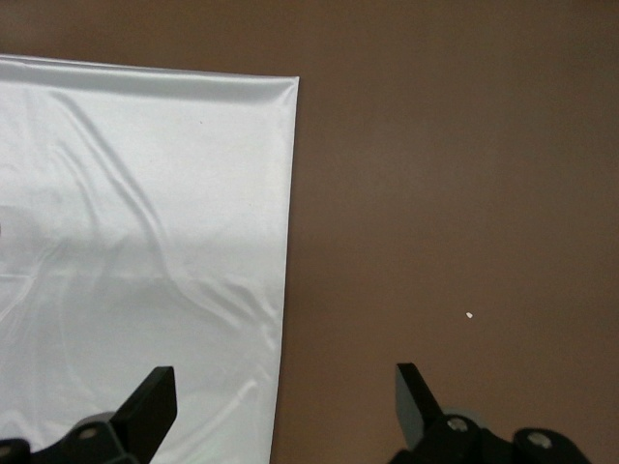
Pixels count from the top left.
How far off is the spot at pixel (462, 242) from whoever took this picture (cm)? ~59 centimetres
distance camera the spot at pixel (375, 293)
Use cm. ~60 centimetres
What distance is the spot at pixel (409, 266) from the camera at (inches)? ~24 inches
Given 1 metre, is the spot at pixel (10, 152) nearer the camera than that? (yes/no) Yes
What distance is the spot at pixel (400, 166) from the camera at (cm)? ~58 centimetres
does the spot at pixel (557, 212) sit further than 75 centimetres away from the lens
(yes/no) No
